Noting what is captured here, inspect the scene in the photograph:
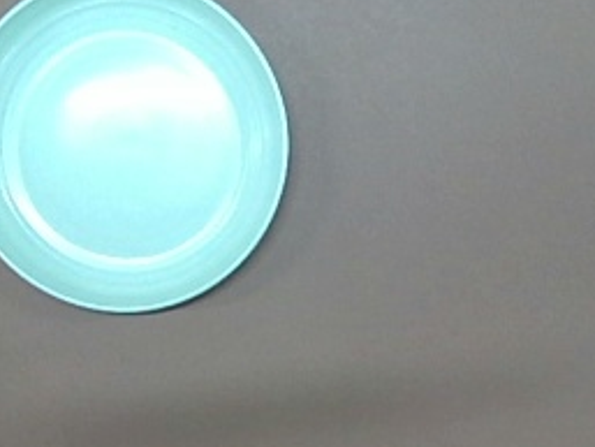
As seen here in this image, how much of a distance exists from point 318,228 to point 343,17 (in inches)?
4.99

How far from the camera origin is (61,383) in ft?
1.837

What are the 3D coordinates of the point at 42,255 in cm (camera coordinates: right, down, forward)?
(-15.7, 2.0, 54.6)

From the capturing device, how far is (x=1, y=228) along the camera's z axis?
0.540 m

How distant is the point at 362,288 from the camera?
0.566m

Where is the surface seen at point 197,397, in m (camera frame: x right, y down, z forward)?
(-0.064, 0.111, 0.564)

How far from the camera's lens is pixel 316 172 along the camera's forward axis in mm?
564

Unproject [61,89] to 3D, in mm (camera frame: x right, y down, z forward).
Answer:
(-143, -80, 549)

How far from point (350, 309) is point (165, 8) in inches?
8.38

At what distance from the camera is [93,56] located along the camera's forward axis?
1.804 ft

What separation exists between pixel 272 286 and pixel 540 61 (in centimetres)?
21.2

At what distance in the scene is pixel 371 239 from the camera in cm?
56.6

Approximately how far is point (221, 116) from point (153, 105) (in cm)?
4.1

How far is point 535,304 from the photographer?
0.571m

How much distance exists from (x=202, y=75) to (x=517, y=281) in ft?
0.762

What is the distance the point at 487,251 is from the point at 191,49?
0.719 ft

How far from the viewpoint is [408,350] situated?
569 millimetres

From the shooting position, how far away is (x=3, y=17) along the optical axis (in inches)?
21.74
